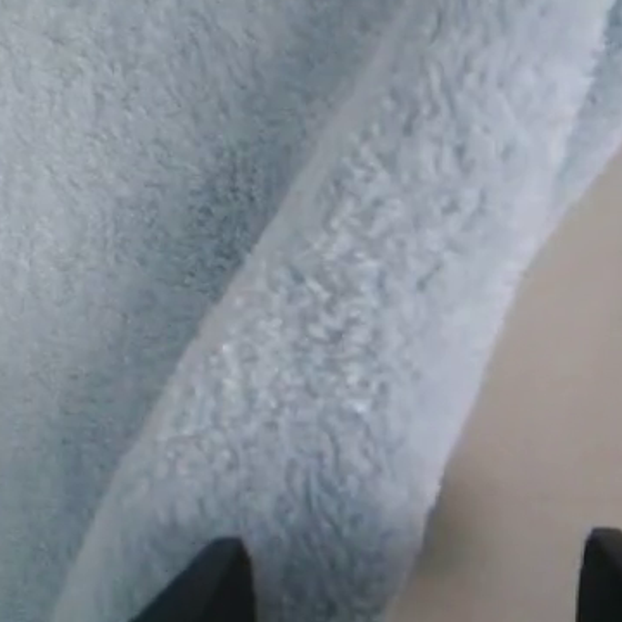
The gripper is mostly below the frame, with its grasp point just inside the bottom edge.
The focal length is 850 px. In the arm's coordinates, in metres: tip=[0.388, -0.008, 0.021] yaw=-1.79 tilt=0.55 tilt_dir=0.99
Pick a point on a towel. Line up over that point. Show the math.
Towel: pixel (199, 242)
Going straight down, the gripper lands at: (482, 543)
Gap right in the image ≈ -0.059 m
Gap up in the image ≈ 0.047 m
Image right, in the arm's axes = (cos(yaw), sin(yaw)) = (cos(-1.79), sin(-1.79)) = (-0.217, -0.976)
Image up, in the arm's axes = (-sin(yaw), cos(yaw)) = (0.976, -0.217)
Move = gap right × image right + gap up × image up = -0.059 × (-0.217, -0.976) + 0.047 × (0.976, -0.217) = (0.059, 0.047) m
New position = tip + move = (0.388, -0.008) + (0.059, 0.047) = (0.447, 0.039) m
Length of the move = √(0.059² + 0.047²) = 0.075 m
Lined up before moving (within 0.02 m)? 0.075 ≥ 0.02, so no
